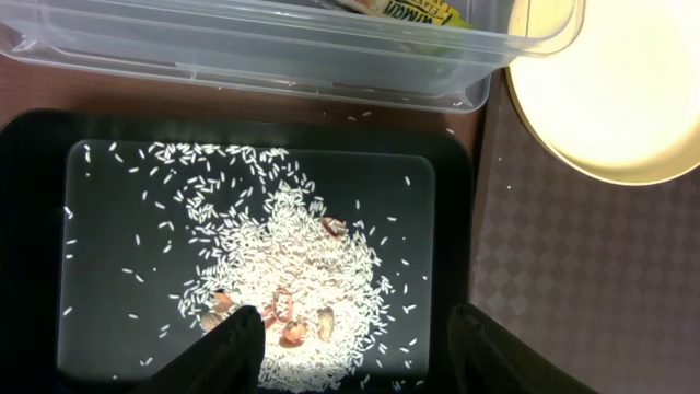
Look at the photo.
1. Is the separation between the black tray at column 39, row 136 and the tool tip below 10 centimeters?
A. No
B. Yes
A
